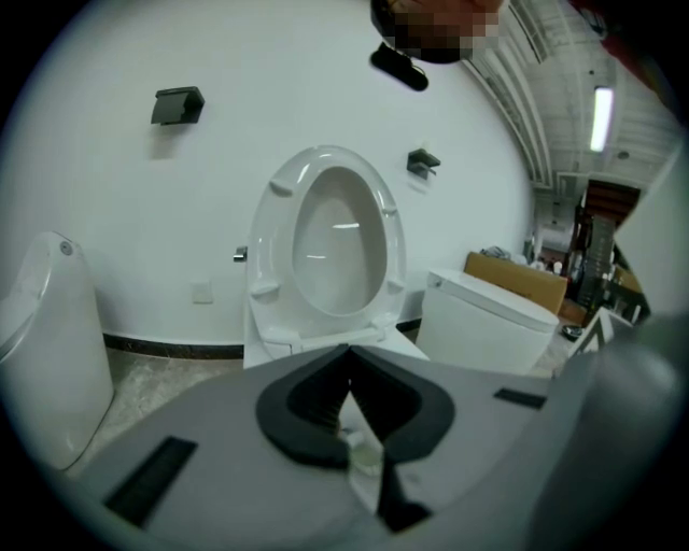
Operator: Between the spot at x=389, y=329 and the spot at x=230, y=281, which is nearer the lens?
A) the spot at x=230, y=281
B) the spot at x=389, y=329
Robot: B
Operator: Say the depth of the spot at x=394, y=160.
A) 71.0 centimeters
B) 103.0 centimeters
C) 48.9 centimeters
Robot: A
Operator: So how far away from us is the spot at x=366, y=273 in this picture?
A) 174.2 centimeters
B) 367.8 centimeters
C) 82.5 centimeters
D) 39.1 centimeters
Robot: D
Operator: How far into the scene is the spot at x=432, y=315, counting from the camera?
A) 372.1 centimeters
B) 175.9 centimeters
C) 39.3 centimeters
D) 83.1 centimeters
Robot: D
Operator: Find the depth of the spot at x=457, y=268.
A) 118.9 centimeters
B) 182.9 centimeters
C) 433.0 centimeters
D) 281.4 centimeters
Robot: A
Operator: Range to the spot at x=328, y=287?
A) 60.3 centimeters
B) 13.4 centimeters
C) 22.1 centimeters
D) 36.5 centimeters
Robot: D
